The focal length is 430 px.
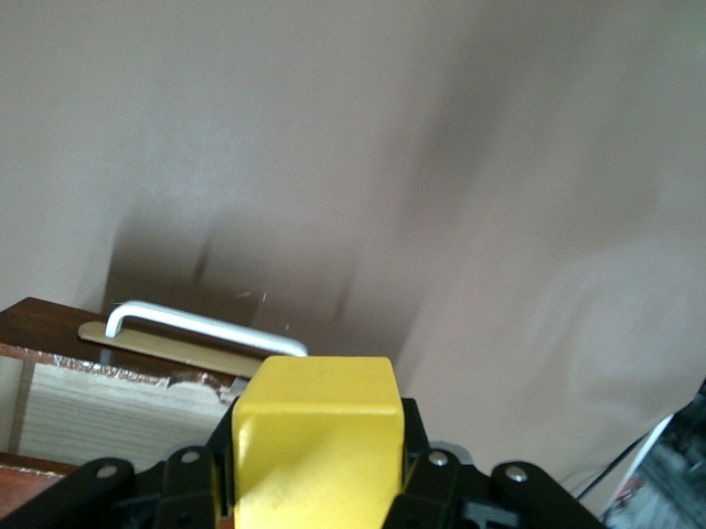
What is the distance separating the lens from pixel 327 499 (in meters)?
0.13

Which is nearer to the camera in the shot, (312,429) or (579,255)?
(312,429)

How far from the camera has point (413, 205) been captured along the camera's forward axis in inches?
19.63

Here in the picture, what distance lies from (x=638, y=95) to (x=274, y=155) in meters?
0.42

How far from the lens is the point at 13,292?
0.48 metres

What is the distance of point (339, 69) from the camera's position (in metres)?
0.44

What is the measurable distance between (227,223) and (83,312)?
17.1cm

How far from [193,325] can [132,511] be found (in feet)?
0.87

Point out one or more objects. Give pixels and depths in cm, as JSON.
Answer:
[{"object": "drawer tray", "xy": [122, 409], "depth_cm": 40.6}, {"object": "handle", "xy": [204, 327], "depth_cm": 35.6}, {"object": "yellow block", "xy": [318, 442], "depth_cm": 13.1}]

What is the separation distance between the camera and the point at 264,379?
0.15m

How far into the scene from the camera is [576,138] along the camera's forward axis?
0.49 meters

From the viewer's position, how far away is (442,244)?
51.9 cm

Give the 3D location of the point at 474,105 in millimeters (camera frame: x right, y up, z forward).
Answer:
(131, 178, 469)

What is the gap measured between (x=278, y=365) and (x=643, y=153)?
0.54 meters

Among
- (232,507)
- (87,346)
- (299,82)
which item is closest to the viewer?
(232,507)

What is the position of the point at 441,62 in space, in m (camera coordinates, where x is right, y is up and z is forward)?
(0.091, 0.217, 0.451)

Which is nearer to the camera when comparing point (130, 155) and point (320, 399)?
point (320, 399)

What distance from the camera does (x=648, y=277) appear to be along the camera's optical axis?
566mm
